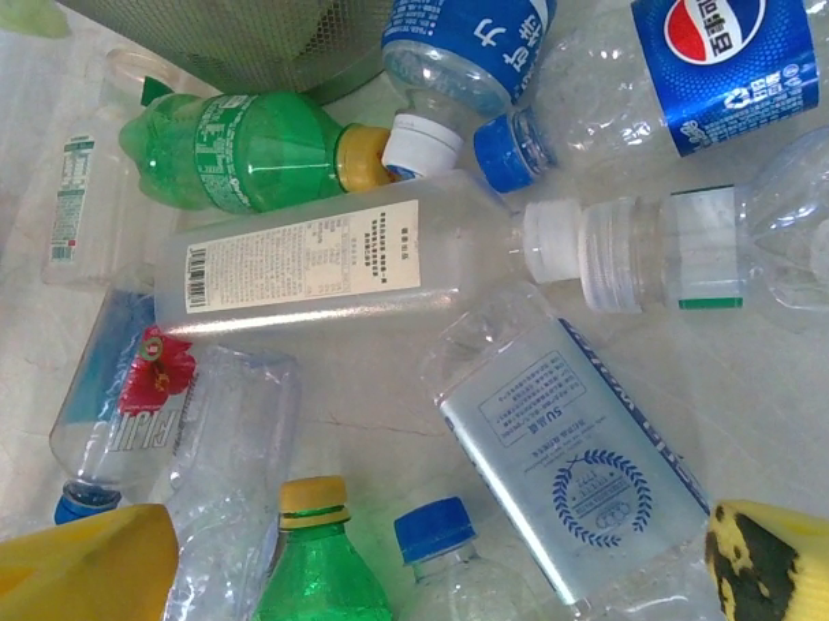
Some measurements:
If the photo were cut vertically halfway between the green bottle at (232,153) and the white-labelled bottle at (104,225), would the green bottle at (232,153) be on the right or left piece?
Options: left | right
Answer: right
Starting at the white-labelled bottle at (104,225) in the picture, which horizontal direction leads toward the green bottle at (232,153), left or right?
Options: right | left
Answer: right
